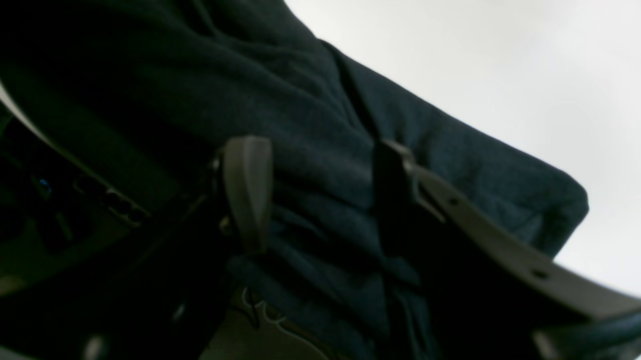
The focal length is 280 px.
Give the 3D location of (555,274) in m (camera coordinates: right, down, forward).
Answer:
(0.045, 0.018, 0.052)

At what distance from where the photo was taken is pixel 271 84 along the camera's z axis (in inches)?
5.61

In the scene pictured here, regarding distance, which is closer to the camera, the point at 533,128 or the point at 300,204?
the point at 300,204

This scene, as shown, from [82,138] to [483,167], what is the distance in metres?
0.227

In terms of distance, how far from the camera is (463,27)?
0.740ft

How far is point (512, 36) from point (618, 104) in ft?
0.388

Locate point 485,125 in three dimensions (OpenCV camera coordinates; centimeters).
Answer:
(12.6, -4.3, 21.1)

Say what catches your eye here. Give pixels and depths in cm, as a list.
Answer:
- shirt (201, 75): 14.4 cm

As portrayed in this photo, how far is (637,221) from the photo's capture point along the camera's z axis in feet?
0.729

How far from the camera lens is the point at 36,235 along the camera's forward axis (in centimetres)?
13.1

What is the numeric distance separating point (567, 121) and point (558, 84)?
0.112 ft

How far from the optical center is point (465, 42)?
8.77 inches

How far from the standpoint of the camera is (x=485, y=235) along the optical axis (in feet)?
0.206

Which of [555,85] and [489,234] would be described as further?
[555,85]

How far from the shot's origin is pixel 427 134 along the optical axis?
17.5 centimetres

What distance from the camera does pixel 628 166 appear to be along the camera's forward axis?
23.1 centimetres

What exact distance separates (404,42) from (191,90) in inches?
6.28

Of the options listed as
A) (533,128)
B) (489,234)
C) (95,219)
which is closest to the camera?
(489,234)
